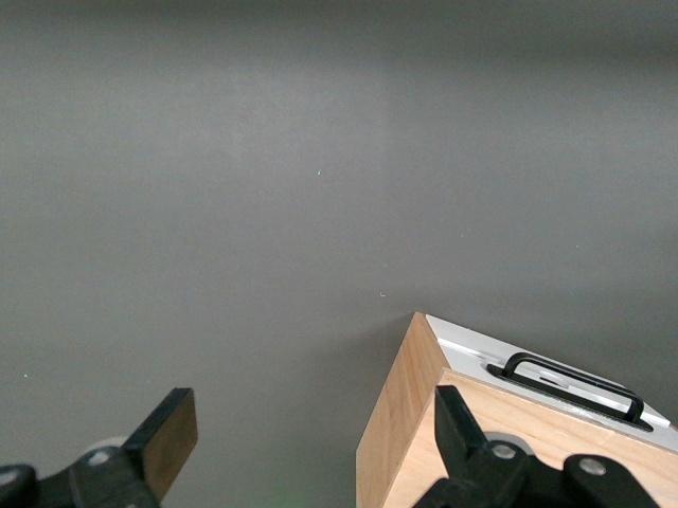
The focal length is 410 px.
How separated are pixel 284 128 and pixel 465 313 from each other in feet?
1.25

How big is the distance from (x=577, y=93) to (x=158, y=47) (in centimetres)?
58.7

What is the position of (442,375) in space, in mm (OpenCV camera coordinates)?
(103, 120, 421)

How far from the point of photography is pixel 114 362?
654 millimetres

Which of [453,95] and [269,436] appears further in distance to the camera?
[269,436]

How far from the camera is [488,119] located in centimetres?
57.2

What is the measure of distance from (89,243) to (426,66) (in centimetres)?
56.0

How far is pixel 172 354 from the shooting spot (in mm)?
648

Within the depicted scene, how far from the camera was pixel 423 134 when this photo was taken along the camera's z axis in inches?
22.79

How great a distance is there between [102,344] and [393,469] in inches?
19.29

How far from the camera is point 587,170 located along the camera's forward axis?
1.903 feet

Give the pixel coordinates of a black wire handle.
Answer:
(573, 378)

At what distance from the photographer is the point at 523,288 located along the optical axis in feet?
2.01

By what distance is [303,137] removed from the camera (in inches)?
23.01

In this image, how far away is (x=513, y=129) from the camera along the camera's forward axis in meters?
0.57

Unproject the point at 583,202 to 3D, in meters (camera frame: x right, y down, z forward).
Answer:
(0.347, -0.081, 0.588)

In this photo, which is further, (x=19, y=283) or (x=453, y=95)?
(x=19, y=283)

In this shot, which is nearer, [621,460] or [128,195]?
[621,460]
